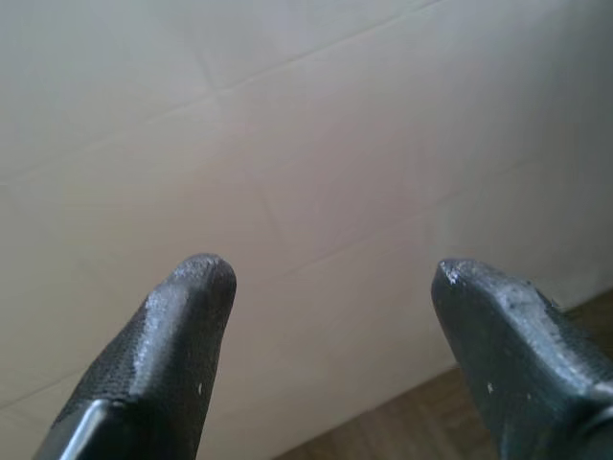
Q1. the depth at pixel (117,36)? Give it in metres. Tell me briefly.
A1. The z-distance from the camera to pixel (117,36) is 0.309 metres.

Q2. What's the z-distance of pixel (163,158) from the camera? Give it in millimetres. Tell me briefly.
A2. Pixel (163,158) has a depth from the camera of 376 millimetres.

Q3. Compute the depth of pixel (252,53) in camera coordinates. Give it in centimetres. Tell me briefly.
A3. The camera is separated from pixel (252,53) by 35.3 centimetres.

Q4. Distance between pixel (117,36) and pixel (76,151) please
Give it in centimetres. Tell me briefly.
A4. Between pixel (117,36) and pixel (76,151), the distance is 10.7 centimetres.

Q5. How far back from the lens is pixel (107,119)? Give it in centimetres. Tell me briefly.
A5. The camera is separated from pixel (107,119) by 33.9 centimetres.

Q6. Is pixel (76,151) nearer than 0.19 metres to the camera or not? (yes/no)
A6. No

